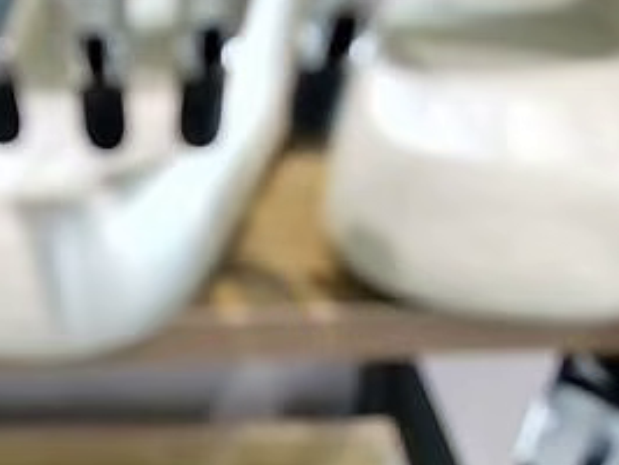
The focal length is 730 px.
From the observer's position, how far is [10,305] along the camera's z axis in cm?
14.7

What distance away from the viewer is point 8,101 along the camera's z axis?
153 millimetres

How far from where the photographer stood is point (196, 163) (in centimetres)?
17.6

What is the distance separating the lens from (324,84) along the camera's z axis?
0.621ft
